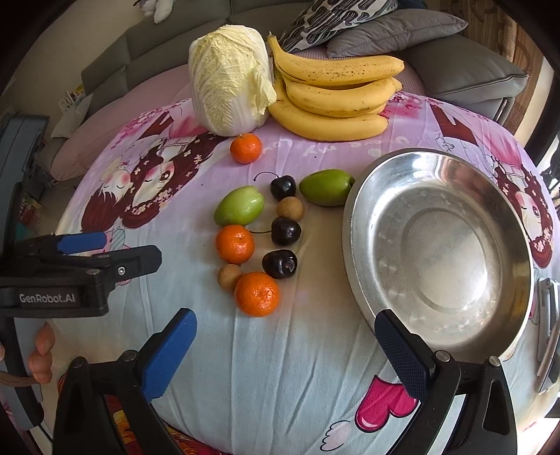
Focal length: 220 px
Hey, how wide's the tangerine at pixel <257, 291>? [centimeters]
About 3.7 cm.
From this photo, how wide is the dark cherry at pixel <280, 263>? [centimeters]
About 3.0 cm.
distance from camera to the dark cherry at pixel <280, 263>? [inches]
About 7.1 in.
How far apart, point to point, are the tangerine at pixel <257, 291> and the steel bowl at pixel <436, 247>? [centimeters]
About 18.0 cm.
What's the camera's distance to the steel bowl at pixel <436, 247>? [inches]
About 7.1 in.
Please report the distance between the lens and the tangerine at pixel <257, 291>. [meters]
About 0.166 m.
